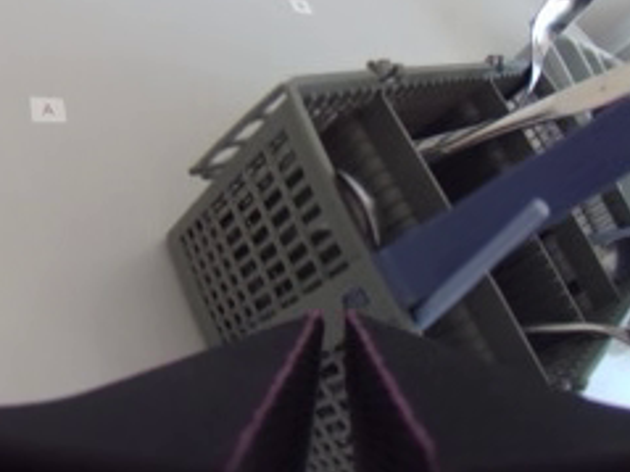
**How far is the surface at column 59, row 301 located from the surface at column 38, row 330, in mm? A rough figure will do.**
Approx. 16 mm.

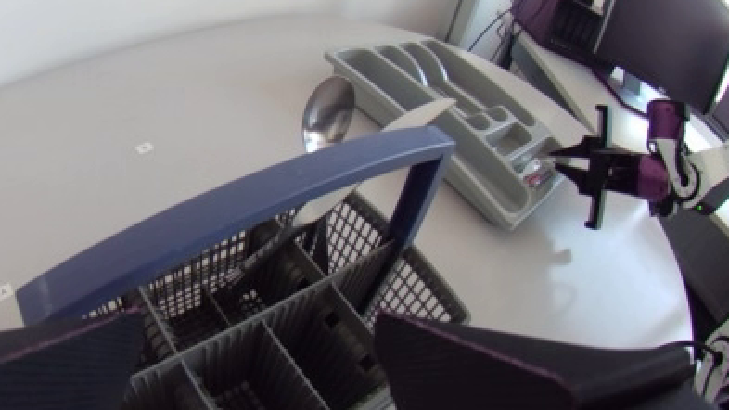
**How far is the surface at column 175, row 134 located from the surface at column 368, row 169, in mm? A rough figure will do.**
Approx. 380 mm.

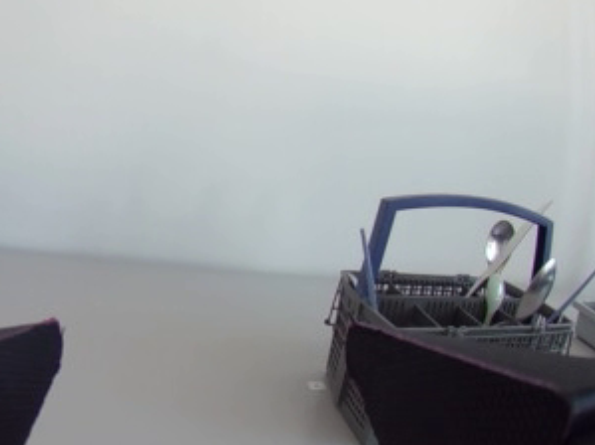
**How far is the surface at column 90, row 193 located from the surface at column 361, row 72, in mm? A rough figure will do.**
Approx. 539 mm.

